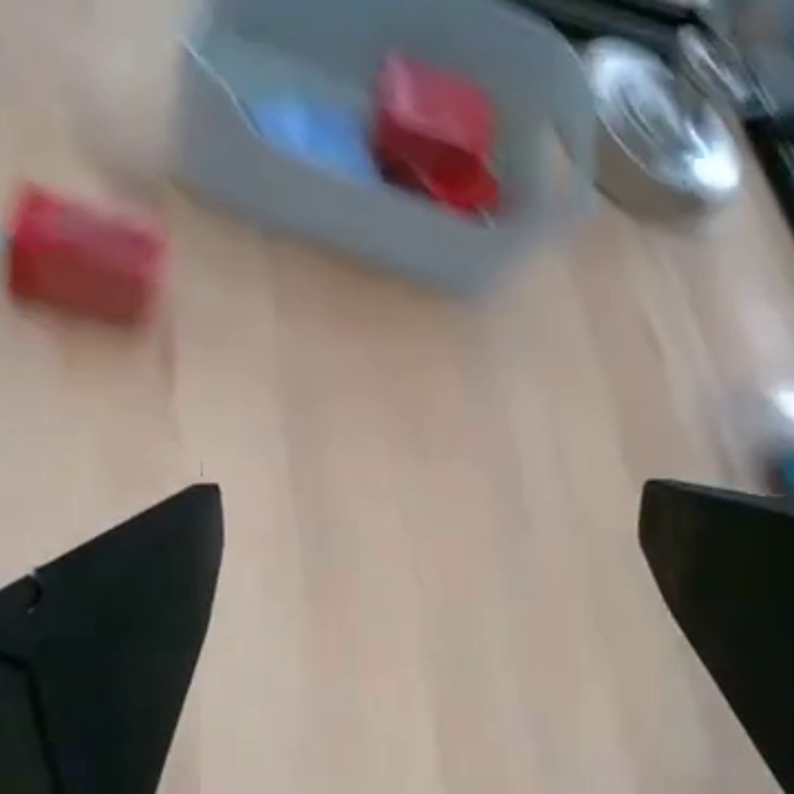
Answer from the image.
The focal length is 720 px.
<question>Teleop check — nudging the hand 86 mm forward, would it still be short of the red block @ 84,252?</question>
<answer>yep</answer>
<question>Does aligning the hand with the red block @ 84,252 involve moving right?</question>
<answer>nope</answer>
